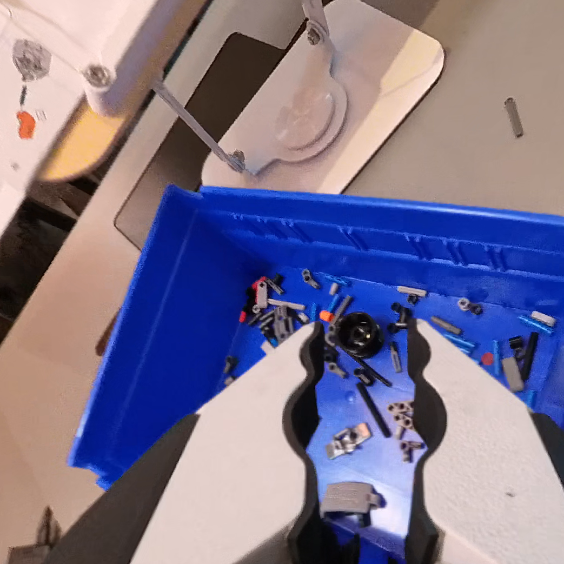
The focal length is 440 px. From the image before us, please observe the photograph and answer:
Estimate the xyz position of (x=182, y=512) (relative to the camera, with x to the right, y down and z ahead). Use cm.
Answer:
(-1.6, 3.8, 7.0)

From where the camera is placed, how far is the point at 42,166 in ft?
1.01

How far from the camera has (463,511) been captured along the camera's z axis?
2.42 inches

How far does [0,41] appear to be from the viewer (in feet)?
0.98

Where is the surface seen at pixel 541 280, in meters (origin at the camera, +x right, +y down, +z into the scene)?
(0.144, -0.001, 0.223)

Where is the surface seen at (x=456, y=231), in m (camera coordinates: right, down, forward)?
(0.093, -0.026, 0.225)

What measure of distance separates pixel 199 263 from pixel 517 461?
32.4cm

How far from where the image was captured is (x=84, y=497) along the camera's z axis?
454mm

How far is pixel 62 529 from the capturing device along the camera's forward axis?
0.46m

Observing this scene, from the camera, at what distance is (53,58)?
0.30 metres

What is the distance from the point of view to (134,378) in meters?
0.34

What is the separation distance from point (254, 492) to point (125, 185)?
1.844 feet

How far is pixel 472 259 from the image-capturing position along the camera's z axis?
243 millimetres

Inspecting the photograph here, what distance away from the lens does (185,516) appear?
0.228 ft
